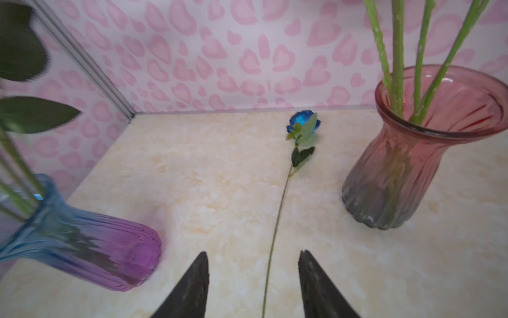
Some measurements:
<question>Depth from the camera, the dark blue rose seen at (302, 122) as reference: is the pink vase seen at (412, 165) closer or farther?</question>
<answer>closer</answer>
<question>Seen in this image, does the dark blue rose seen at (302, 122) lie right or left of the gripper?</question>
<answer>right</answer>
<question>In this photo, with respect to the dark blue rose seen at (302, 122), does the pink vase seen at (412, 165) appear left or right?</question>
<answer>right</answer>
